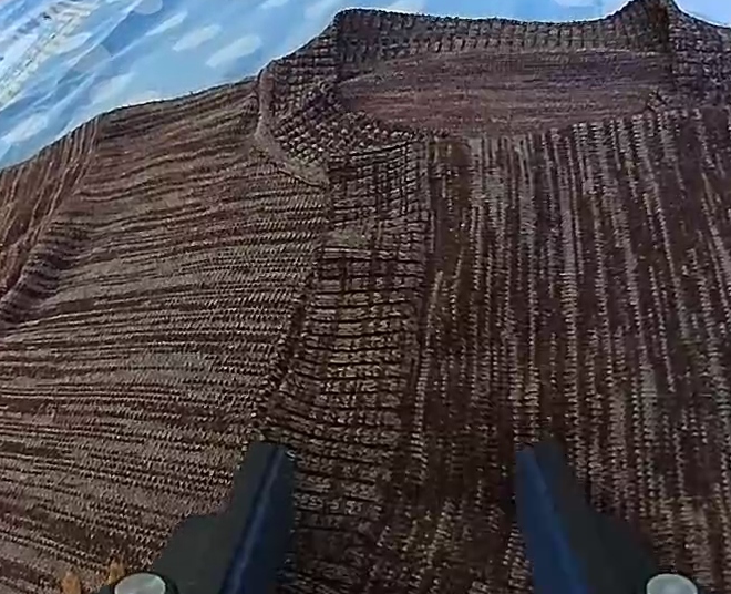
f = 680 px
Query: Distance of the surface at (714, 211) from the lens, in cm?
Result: Close to 14.4 centimetres.
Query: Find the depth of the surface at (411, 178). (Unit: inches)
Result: That's 7.1 inches.
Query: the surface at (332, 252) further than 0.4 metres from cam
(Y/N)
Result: N
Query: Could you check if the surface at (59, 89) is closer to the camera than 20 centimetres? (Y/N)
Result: N
